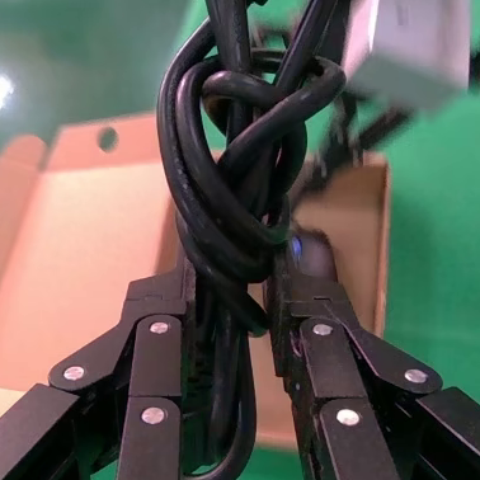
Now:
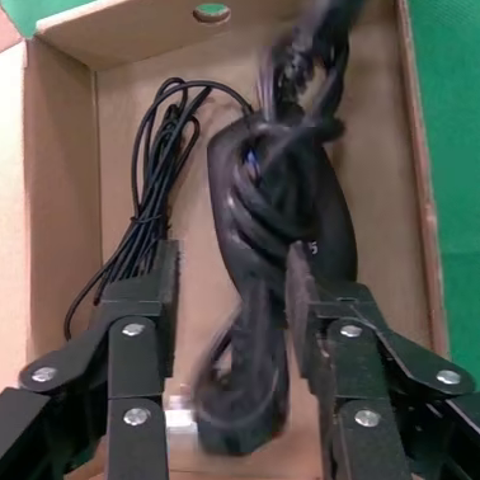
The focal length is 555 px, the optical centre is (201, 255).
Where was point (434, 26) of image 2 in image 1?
[401, 219]
